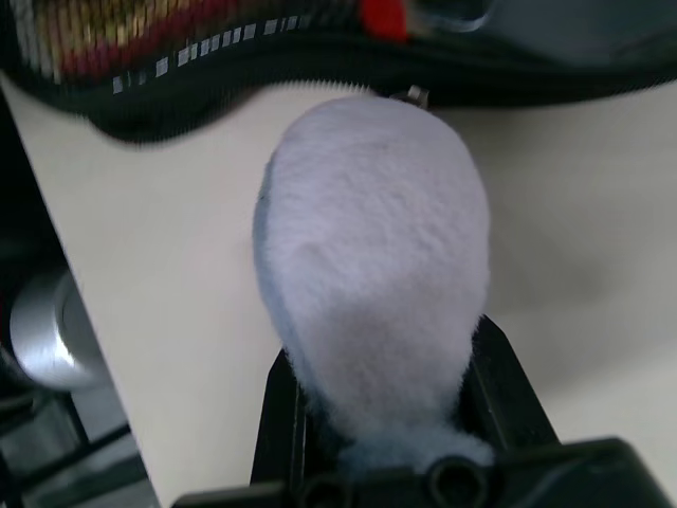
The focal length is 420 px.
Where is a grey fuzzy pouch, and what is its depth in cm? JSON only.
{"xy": [369, 264], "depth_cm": 6.1}
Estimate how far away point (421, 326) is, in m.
0.062
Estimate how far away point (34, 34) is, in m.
0.137
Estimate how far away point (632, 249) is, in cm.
13.3
